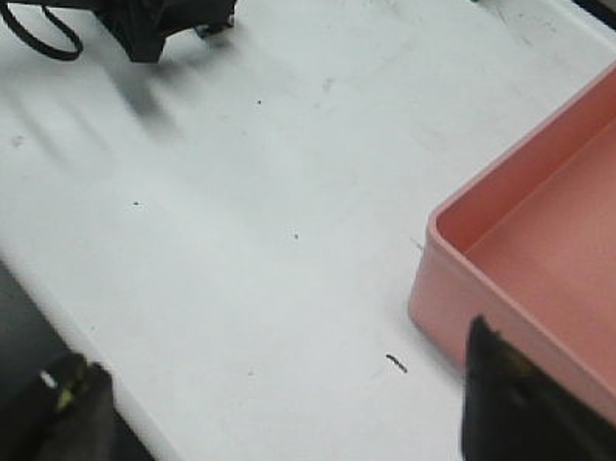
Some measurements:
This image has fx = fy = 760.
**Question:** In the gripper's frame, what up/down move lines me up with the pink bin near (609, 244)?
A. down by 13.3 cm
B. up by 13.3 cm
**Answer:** A. down by 13.3 cm

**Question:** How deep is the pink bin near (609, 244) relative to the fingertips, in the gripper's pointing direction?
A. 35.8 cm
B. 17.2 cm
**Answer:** A. 35.8 cm

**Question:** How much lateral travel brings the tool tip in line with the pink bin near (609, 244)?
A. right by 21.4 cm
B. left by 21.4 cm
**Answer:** A. right by 21.4 cm

